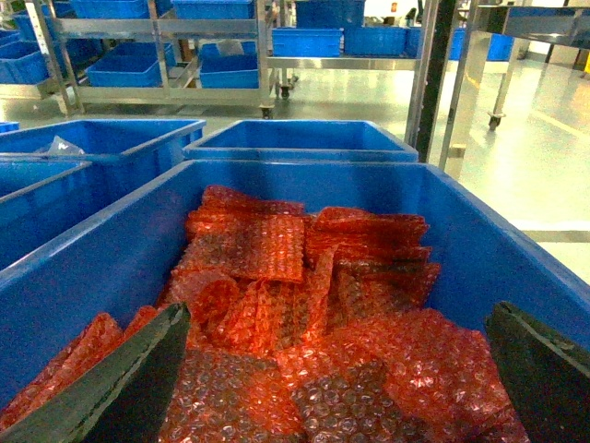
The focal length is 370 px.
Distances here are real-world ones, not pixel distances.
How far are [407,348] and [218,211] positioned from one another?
0.306 meters

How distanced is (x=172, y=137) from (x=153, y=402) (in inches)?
29.18

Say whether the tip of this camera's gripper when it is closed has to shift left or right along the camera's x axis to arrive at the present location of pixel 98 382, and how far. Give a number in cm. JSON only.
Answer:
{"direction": "left", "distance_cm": 4.7}

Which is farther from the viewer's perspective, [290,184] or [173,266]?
[290,184]

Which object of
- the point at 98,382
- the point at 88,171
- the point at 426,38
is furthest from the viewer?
the point at 426,38

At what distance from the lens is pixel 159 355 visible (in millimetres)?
81

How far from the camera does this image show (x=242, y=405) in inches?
8.64

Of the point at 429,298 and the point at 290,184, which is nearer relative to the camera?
the point at 429,298

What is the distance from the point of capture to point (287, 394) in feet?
0.758

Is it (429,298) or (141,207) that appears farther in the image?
(429,298)

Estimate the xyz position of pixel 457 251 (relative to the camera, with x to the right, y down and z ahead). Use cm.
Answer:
(15.6, 2.1, 36.6)

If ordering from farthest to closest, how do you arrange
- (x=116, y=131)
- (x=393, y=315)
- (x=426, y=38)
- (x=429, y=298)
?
1. (x=116, y=131)
2. (x=426, y=38)
3. (x=429, y=298)
4. (x=393, y=315)

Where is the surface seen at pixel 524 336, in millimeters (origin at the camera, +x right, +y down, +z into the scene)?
(52, 25, 86)

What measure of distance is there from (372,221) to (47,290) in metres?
0.324

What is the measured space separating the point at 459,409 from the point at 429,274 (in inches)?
8.41

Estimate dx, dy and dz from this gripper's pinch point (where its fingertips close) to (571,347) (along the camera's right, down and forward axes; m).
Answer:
(0.051, 0.003, -0.020)

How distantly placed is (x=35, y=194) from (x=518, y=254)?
0.478 meters

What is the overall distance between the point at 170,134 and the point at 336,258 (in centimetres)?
49.1

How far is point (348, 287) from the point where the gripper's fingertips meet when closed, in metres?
0.287

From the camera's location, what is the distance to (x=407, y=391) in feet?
0.733

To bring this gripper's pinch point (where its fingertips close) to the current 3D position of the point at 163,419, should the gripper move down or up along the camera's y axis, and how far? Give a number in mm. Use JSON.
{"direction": "down", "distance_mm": 23}

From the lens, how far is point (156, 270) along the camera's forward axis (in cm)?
38.3

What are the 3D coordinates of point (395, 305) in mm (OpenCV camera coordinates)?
(99, 78, 385)

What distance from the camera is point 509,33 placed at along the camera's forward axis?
0.612m

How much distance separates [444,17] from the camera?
67.1 cm

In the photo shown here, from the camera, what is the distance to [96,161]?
0.530 m

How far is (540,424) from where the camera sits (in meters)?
0.082
